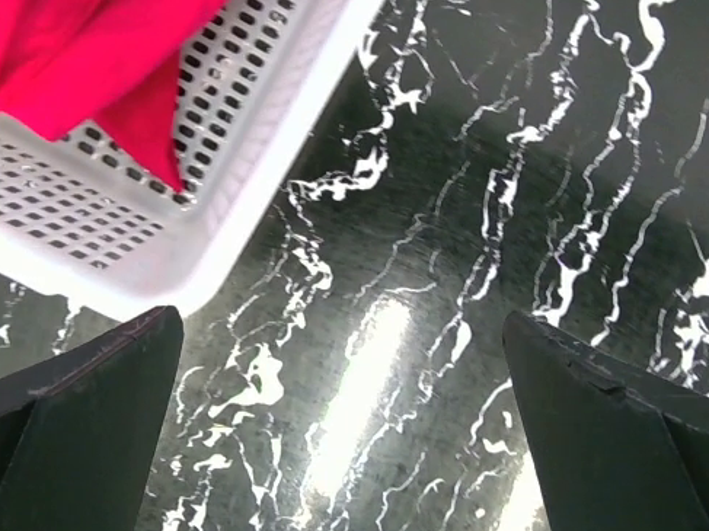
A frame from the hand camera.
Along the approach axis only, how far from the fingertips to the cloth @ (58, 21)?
16.3 centimeters along the approach axis.

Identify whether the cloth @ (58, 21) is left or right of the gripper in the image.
Left.

